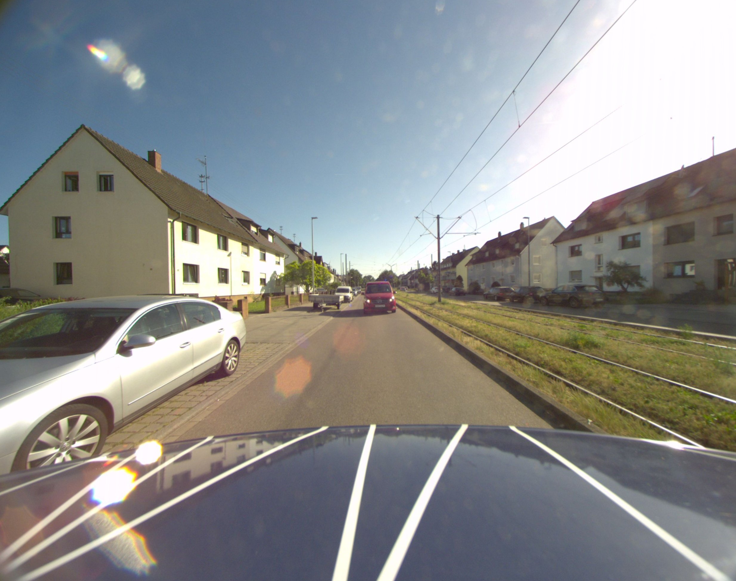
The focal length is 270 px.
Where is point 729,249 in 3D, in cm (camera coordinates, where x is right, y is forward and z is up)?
(2304, 1675, 261)

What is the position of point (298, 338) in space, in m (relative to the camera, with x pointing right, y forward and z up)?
(-2.33, 9.14, -1.60)

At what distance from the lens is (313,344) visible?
27.1 ft

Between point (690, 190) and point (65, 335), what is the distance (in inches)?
1336

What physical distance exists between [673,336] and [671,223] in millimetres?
19986

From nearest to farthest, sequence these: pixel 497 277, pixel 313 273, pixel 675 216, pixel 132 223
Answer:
pixel 132 223
pixel 675 216
pixel 313 273
pixel 497 277

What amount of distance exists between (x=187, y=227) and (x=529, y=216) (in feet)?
101

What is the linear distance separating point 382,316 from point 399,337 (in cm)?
610

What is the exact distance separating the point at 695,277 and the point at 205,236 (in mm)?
34951

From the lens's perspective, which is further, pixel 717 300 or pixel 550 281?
pixel 550 281

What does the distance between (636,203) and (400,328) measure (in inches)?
1081

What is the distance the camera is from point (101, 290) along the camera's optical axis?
16279 mm

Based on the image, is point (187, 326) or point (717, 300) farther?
point (717, 300)

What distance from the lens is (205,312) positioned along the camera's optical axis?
4.64 metres

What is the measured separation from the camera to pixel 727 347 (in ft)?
20.9

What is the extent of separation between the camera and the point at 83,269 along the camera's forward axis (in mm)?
16273

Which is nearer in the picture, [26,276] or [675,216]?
[26,276]

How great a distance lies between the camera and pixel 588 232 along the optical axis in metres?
27.4

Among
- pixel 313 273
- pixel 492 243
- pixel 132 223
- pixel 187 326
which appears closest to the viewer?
pixel 187 326

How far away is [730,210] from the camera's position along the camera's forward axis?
16.7 metres

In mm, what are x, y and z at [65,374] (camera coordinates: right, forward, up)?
(-2713, 2495, -754)

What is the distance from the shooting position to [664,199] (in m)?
21.7

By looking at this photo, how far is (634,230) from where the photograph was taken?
2297cm
